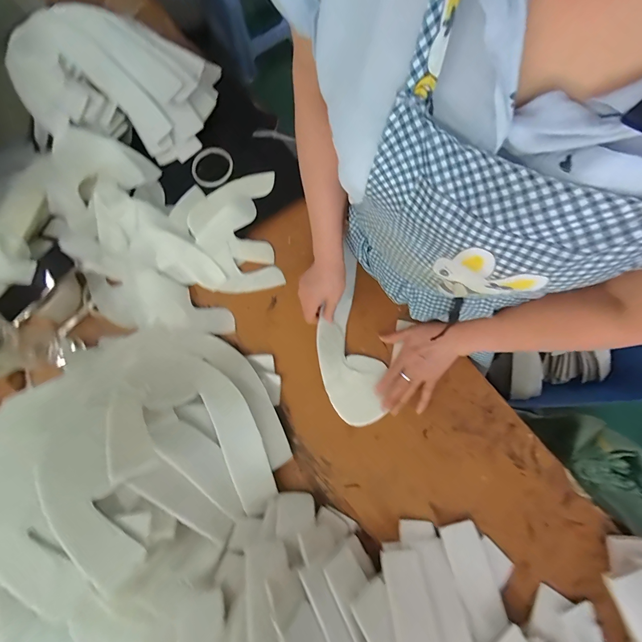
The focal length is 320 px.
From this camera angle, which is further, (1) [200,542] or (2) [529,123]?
(1) [200,542]

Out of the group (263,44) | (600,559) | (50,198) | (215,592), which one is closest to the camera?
(215,592)

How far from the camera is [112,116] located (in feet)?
2.083

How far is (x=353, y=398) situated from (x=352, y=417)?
0.032 meters

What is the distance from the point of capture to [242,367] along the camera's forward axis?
56.4 cm

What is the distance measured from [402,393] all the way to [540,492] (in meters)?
0.261

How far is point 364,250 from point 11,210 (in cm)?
67.7

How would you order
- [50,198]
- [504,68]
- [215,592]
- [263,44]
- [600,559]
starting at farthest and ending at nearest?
[263,44] → [50,198] → [600,559] → [215,592] → [504,68]

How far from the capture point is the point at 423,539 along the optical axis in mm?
493

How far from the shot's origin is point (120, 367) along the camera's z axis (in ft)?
1.681

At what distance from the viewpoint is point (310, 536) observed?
476 mm

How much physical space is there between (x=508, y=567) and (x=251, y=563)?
38.7 centimetres

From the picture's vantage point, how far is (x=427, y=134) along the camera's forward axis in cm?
20.2

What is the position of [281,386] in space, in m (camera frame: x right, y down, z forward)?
(-0.070, 0.118, 0.575)

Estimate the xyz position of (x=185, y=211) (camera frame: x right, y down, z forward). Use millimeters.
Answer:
(-269, -217, 635)

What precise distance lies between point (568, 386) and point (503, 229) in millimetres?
1198

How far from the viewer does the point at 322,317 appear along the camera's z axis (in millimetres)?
572

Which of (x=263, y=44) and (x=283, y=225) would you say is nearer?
(x=283, y=225)

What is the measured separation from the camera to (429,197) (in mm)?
226

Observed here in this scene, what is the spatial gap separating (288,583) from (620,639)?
0.501 metres

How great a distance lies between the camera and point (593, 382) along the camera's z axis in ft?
3.545

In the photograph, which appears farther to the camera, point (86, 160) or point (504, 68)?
point (86, 160)

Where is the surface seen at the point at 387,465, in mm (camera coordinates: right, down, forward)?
(112, 244, 539)
